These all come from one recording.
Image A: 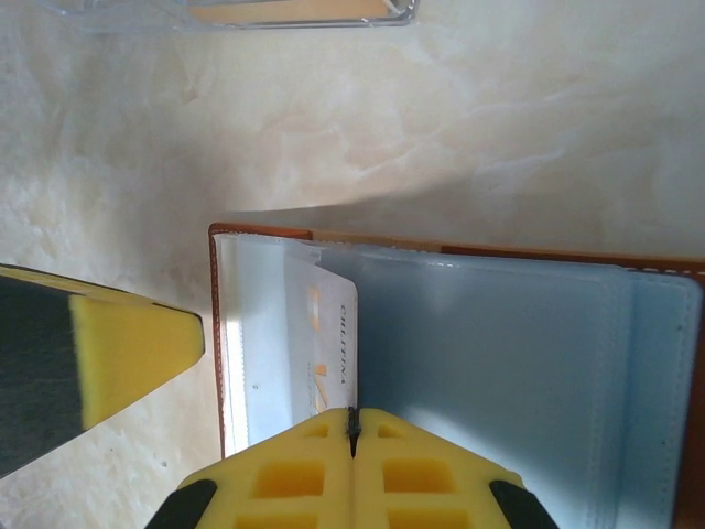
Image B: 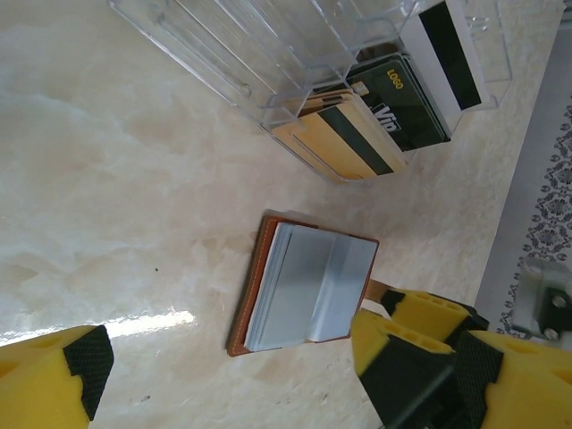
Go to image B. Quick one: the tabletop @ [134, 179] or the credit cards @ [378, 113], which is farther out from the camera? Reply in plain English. As for the credit cards @ [378, 113] and the tabletop @ [134, 179], the farther away is the credit cards.
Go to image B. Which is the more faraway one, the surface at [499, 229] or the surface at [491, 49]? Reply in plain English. In terms of distance to the camera, between the surface at [499, 229] and the surface at [491, 49] the larger belongs to the surface at [499, 229].
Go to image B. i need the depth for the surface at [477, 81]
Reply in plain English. The distance from the camera to the surface at [477, 81] is 209 mm.
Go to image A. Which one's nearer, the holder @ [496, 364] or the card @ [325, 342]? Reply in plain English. When the holder @ [496, 364] and the card @ [325, 342] are compared by distance to the camera, the closer is the holder.
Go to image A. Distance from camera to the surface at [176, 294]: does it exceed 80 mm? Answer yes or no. Yes.
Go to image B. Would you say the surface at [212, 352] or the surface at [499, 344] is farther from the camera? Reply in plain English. Measured from the camera, the farther of the surface at [212, 352] and the surface at [499, 344] is the surface at [212, 352].
